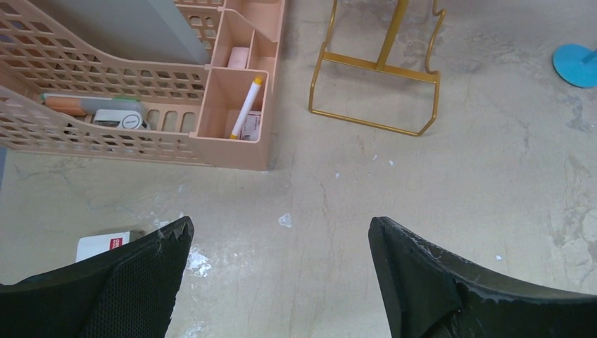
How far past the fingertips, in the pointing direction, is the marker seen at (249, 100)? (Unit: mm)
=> 201 mm from the fingertips.
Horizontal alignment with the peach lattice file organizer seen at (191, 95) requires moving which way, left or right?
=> I'm going with left.
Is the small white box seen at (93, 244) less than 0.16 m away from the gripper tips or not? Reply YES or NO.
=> NO.
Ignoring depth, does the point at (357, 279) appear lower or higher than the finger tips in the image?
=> The point at (357, 279) is lower in the image.
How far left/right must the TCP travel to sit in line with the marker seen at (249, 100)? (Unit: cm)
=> Should be 5.1 cm left.
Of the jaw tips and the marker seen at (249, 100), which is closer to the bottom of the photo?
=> The jaw tips are nearer the bottom of the photo than the marker seen at (249, 100).
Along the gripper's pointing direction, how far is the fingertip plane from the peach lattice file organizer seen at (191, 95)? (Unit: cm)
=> About 24.7 cm, forward only.
